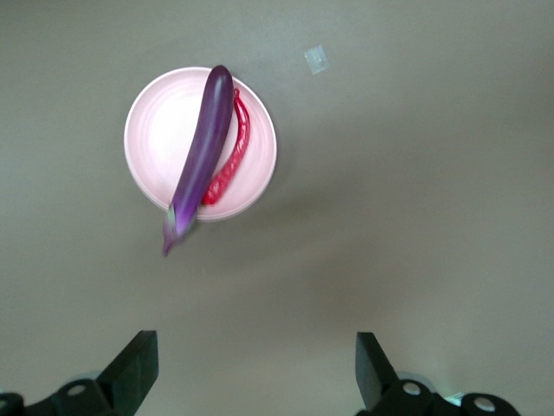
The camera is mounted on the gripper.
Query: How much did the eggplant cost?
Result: I can't tell its price from a photo.
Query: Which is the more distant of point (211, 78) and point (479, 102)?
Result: It would be point (479, 102).
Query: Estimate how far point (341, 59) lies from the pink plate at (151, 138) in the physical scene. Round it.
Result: It's about 0.27 m.
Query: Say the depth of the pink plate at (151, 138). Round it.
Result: 0.45 m.
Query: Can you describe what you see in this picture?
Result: Two dark gripper jaws reach in at the bottom over a plain greyish surface, where a pink plate holds a purple eggplant and a red chili pepper.
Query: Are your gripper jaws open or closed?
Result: Open
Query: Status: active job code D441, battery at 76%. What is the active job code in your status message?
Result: D441
